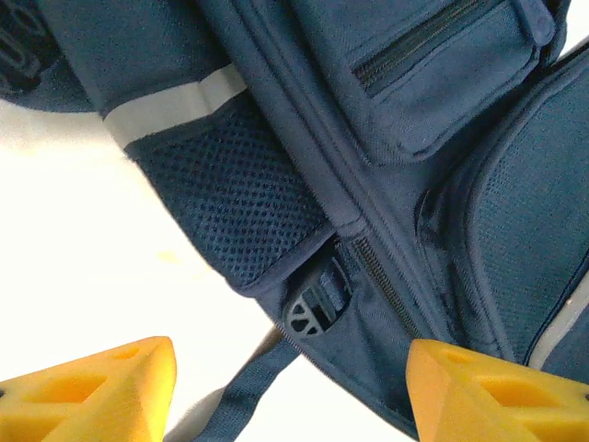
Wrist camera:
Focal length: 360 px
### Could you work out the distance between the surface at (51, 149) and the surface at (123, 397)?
The distance is about 123 mm.

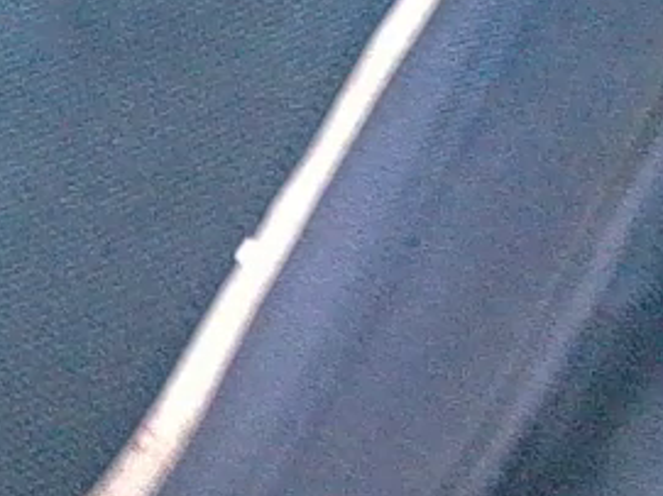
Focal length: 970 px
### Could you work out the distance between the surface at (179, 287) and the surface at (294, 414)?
The distance is about 33 mm.

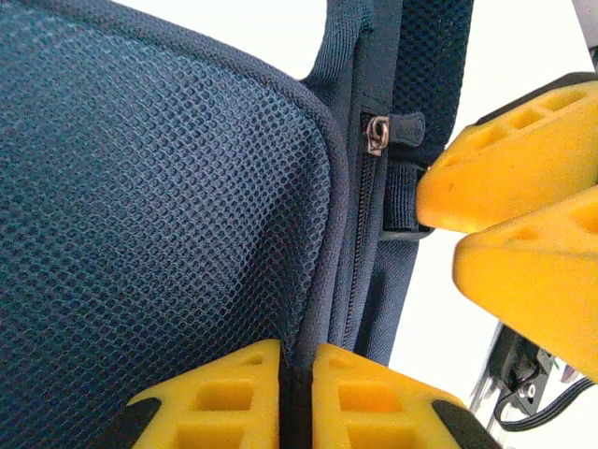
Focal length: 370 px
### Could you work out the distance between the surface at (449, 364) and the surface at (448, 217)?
The distance is about 160 mm.

